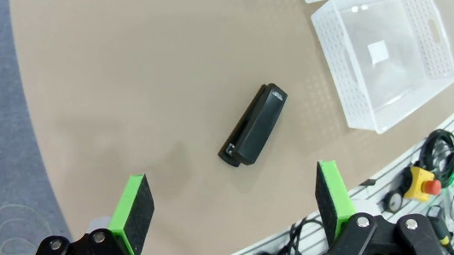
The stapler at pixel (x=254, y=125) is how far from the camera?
377 mm, roughly.
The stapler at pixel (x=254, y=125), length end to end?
Around 120 mm long.
